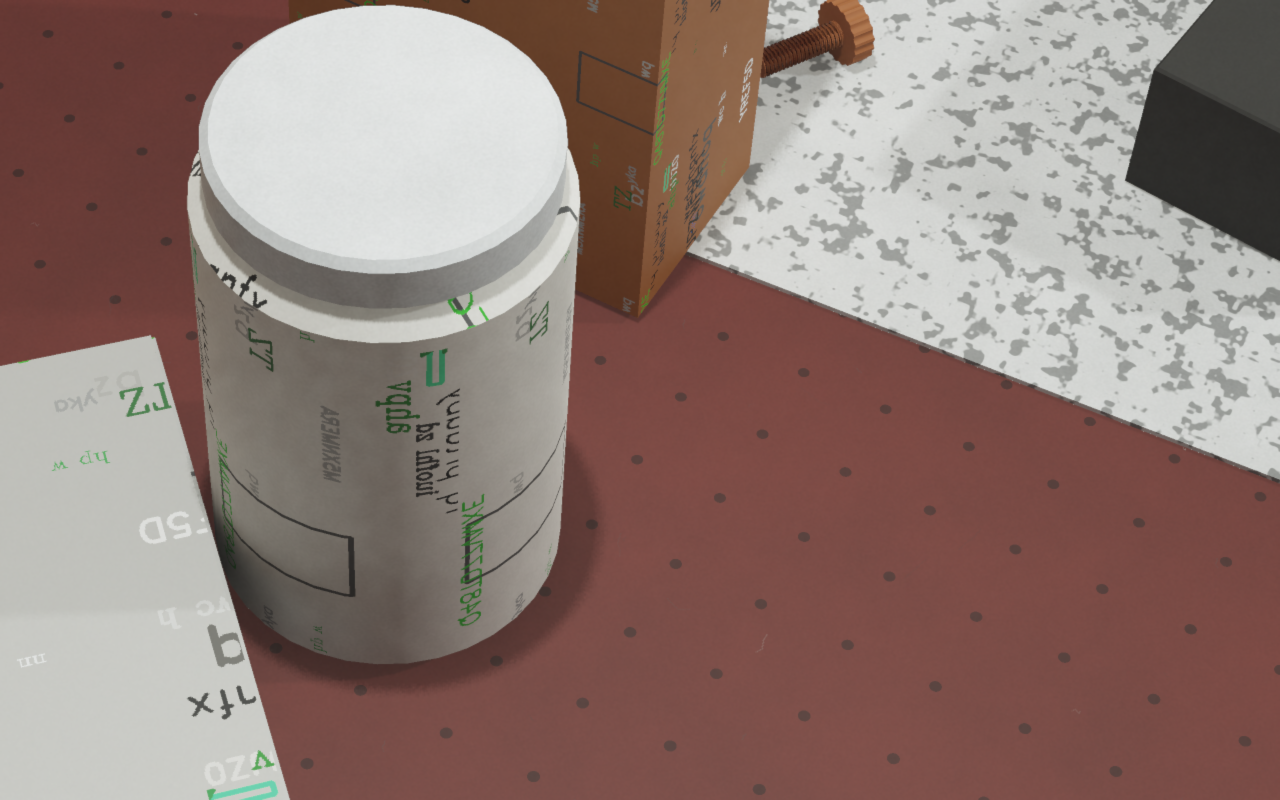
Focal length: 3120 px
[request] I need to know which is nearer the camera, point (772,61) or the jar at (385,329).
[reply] The jar at (385,329)
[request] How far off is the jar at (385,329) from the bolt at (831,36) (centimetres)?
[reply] 26.2 centimeters
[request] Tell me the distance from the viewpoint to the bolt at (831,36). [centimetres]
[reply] 87.1 centimeters
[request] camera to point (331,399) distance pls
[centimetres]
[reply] 66.5 centimeters
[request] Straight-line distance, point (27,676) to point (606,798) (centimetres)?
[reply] 13.6 centimeters
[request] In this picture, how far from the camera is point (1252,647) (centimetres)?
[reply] 76.6 centimeters
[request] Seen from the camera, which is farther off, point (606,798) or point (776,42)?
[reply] Point (776,42)
